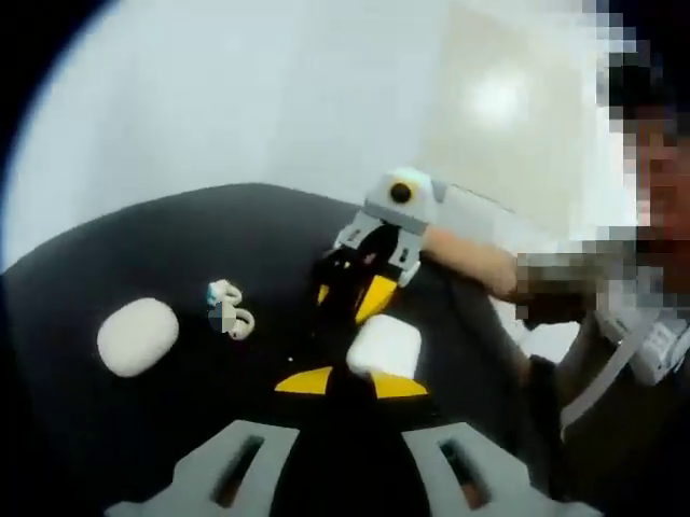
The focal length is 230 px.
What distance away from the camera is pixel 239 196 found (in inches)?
19.58

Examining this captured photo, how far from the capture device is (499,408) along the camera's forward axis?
0.113m

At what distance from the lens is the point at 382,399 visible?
0.078 metres

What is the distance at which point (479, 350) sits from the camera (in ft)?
0.572

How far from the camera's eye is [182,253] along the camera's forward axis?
0.208 metres

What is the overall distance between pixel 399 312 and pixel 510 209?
2.097 feet

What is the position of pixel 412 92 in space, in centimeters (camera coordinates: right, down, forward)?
(17.9, -51.4, 51.8)

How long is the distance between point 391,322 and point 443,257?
0.717 ft

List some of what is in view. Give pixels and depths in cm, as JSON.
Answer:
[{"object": "square white case", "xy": [384, 347], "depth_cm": 13.0}]

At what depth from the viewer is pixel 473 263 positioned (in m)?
0.314

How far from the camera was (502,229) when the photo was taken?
621 mm

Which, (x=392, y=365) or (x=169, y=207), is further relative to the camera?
(x=169, y=207)

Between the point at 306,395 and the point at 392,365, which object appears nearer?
the point at 306,395

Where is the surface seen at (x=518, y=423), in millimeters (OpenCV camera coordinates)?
(116, 111, 98)

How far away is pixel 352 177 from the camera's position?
675mm

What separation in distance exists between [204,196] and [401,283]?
497 millimetres

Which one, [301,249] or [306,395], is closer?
[306,395]

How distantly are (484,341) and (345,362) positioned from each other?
0.143 m
